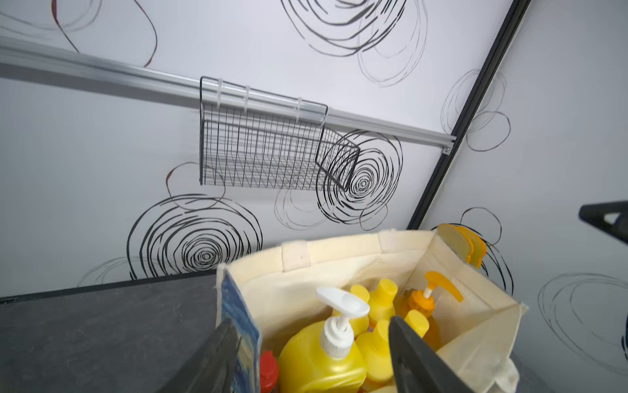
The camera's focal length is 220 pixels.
Question: In which vertical direction, as seen in the image, should the gripper move to get closer to the white pump?
Answer: Down

Question: Is the yellow pump bottle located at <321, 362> located at a straight-line distance greater than 73 mm from the gripper's fingertips?
Answer: Yes

Question: Please indicate whether the bag located at <278, 277> is to the left or right of the robot's gripper in the image.
Answer: Left

Question: Determine whether the gripper fingers lie to the left or right of the white pump in image coordinates.
Answer: Left

